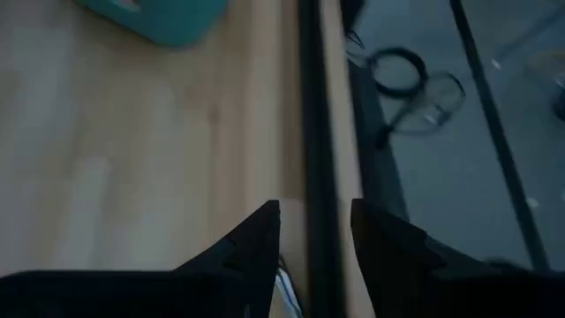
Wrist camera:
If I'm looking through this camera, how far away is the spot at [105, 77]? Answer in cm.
21.7

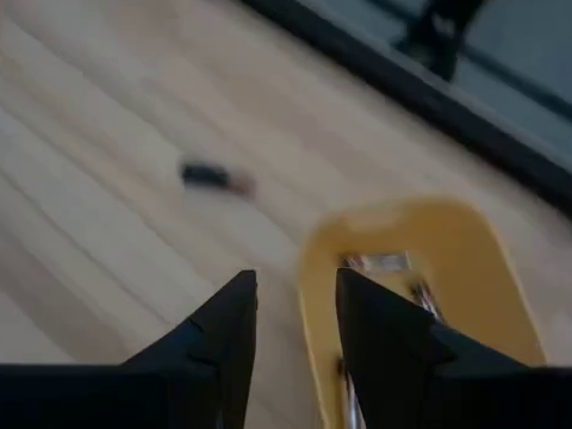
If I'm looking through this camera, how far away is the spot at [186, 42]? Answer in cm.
30.1

